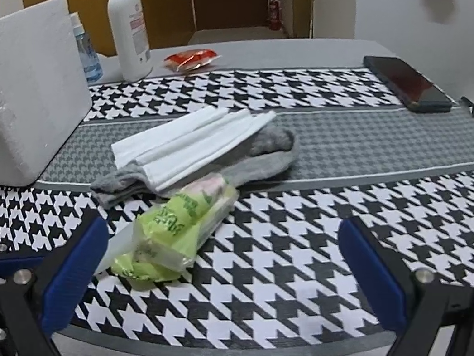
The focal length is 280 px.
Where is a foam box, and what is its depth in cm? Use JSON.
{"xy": [1, 97], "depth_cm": 18.6}
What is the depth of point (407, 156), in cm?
21.7
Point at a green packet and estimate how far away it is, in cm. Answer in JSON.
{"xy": [170, 234], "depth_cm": 14.1}
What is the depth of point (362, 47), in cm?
47.4
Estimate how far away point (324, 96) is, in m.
0.323
